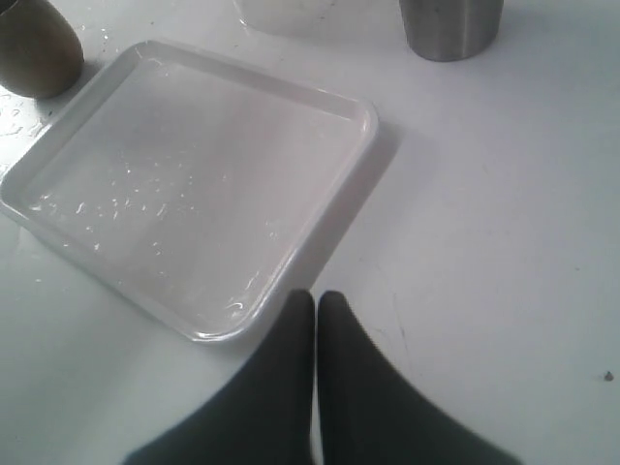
**Question:** How much farther away does the brown-gold cup at (34, 44) sit than the steel tumbler at (450, 24) in centimetres? Round it.
**Answer:** 8 cm

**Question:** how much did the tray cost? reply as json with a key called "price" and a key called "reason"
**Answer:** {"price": null, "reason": "can't tell what it cost from a photo"}

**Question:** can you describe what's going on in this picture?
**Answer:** a shallow, pale tray with a raised rim sits empty on a light-coloured surface. there's a brownish rounded container in the top left corner and a silvery metal one at the top, both cut off by the edge of the photo. the dark gripper pokes in from the bottom.

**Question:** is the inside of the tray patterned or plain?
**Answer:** it's plain, with just a bit of shine and a few small specks.

